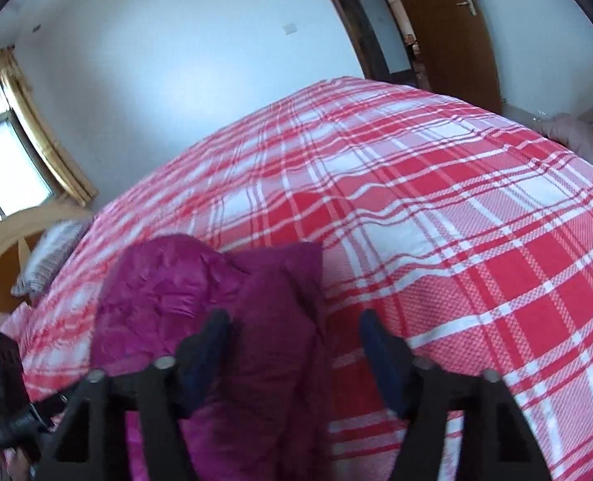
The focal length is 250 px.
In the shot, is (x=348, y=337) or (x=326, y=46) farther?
(x=326, y=46)

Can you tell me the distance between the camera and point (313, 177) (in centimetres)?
30.9

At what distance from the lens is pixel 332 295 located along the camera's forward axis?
17.2 cm

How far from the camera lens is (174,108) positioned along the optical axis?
67.08 inches

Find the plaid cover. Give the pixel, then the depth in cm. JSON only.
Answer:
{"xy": [463, 236], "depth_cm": 15.3}

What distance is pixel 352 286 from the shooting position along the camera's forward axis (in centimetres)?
17.0

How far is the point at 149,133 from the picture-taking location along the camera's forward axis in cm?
178.0

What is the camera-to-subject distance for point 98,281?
419 millimetres

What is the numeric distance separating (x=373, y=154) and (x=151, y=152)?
221.4cm

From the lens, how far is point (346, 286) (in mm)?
173

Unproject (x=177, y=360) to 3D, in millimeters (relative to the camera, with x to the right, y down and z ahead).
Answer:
(-40, 40, 71)

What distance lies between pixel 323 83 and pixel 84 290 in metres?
1.085

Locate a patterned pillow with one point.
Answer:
(52,253)

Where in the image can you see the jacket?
(200, 281)

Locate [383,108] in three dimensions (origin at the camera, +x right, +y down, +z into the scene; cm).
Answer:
(16.8, -25.6, 41.8)

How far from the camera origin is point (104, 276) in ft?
1.380

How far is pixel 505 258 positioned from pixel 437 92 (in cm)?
262.0

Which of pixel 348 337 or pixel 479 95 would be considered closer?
pixel 348 337

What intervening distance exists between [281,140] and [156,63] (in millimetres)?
1891

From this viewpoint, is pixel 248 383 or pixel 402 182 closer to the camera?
pixel 248 383
